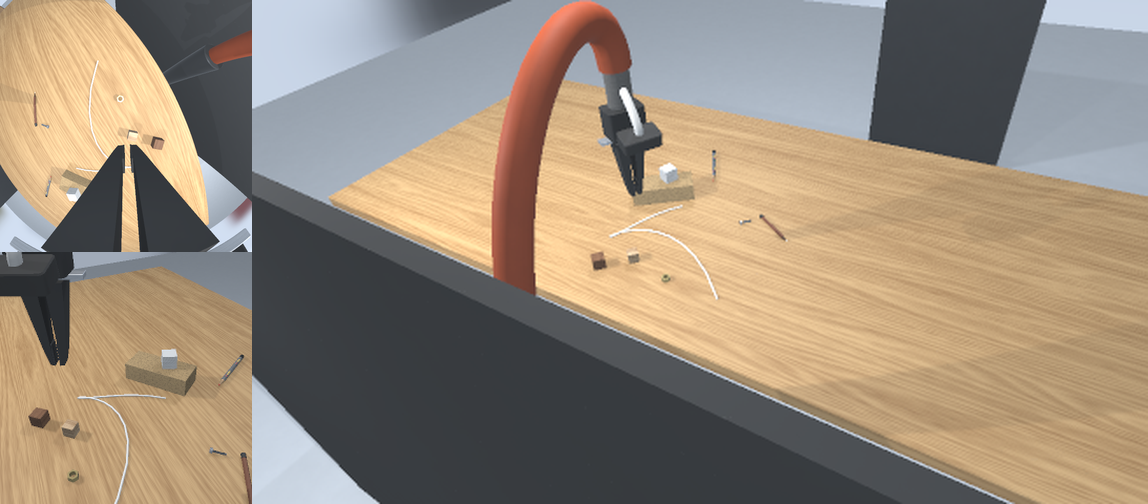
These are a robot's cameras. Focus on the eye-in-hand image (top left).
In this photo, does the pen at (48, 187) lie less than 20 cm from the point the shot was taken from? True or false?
False
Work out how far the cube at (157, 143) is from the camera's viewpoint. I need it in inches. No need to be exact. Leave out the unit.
11
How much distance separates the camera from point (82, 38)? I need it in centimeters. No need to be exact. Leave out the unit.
25
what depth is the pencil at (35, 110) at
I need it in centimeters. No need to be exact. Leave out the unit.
28
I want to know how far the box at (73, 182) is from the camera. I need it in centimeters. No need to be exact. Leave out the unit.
29
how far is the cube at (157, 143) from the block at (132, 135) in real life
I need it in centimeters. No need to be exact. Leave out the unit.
7
